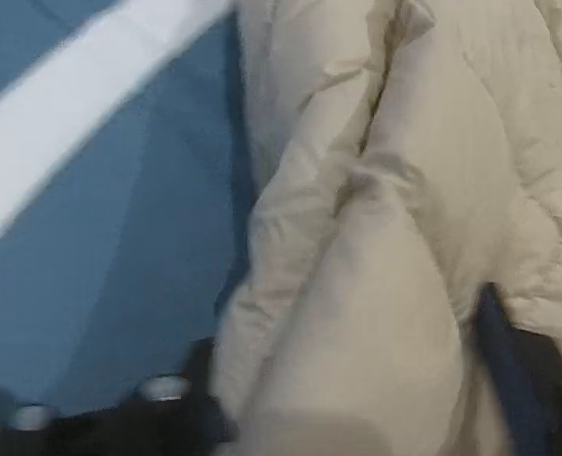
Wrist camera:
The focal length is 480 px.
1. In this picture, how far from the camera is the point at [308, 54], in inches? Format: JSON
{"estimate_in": 4.5}
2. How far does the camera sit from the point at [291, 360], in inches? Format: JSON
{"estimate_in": 3.3}
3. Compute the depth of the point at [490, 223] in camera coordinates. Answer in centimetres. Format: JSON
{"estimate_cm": 11.4}
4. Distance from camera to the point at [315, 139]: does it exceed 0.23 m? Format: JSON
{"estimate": false}
